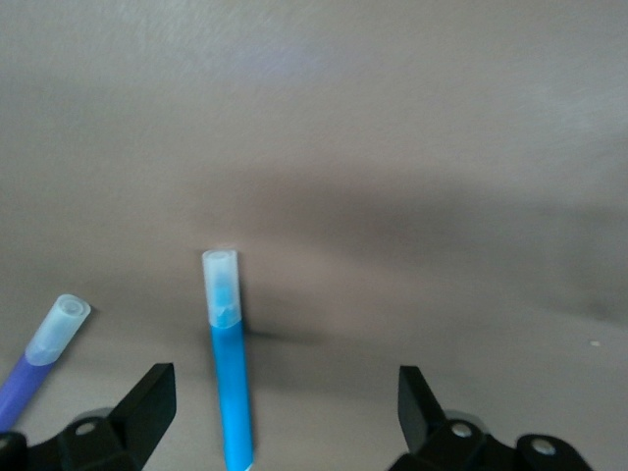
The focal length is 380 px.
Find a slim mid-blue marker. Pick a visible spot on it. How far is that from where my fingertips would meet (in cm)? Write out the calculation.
Where the fingertips would meet: at (291, 375), depth ≈ 16.4 cm
Slim mid-blue marker: at (221, 284), depth ≈ 18.0 cm
Ahead = object depth − fingertip depth = 18.0 − 16.4 = 1.6 cm
Right of the fingertips ≈ -3.4 cm
Down from the fingertips ≈ -3.7 cm
Straight-line distance = √(ahead² + right² + down²) = √(1.6² + (-3.4)² + (-3.7)²) = 5.3 cm
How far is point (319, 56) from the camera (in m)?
0.157
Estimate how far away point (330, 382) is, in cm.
20.5
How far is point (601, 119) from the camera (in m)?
0.165
